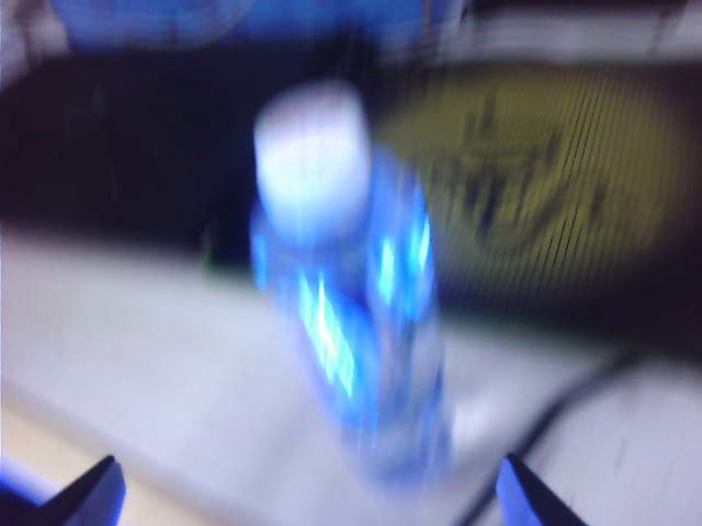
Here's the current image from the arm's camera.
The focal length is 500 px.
Find x, y, z, in inches, such that the bottle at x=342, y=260 is at the fingertip point plus (x, y, z) along the camera axes x right, y forward, z up. Answer: (0.2, 2.6, 1.5)
